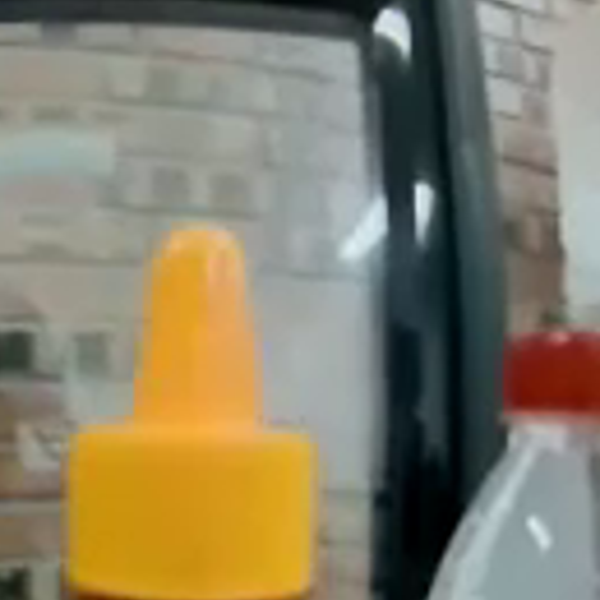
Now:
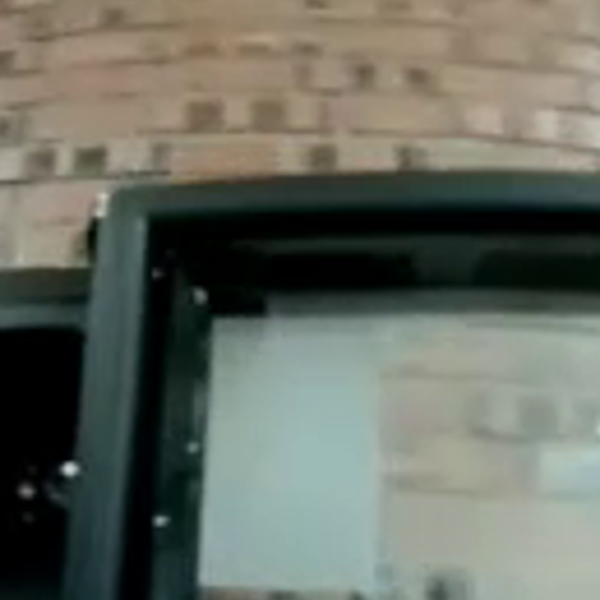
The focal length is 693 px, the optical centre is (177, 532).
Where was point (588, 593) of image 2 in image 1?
[10, 256]
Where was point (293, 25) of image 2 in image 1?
out of view
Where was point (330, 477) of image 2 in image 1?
out of view
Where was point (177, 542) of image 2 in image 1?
out of view
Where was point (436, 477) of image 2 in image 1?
out of view
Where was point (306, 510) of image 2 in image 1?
out of view
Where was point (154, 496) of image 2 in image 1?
out of view
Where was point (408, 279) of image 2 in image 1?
out of view
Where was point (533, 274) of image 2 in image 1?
out of view
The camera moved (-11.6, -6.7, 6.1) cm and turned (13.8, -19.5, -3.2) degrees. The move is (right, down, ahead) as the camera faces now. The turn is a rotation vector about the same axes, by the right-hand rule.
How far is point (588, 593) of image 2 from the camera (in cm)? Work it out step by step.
Match in image 1: (10, 256)
Lens distortion: too large to triangulate
Depth ~ 23.0 cm
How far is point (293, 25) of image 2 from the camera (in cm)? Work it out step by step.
Match in image 1: out of view, so can't triangulate
Depth ~ 76.0 cm
